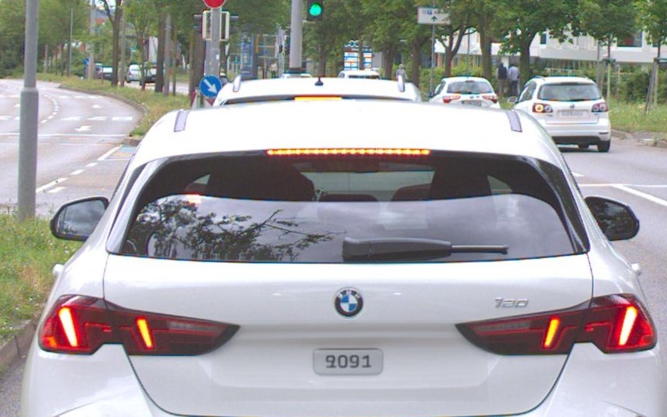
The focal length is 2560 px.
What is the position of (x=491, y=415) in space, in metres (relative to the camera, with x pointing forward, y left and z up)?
(6.55, -0.40, -0.53)

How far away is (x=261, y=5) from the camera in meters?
65.5

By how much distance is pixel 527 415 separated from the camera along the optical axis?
21.5 feet

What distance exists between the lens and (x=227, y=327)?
647cm

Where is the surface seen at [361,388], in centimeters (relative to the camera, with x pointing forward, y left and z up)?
(652, -7, -45)

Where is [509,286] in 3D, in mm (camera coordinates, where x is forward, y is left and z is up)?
(6514, -449, -197)

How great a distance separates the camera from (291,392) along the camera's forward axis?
659 centimetres

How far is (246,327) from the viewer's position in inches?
255

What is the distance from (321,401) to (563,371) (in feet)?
2.07

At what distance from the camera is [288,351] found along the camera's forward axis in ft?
21.5

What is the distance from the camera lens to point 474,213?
659 centimetres

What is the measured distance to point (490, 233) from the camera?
6.59 metres

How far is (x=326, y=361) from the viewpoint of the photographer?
21.5 feet
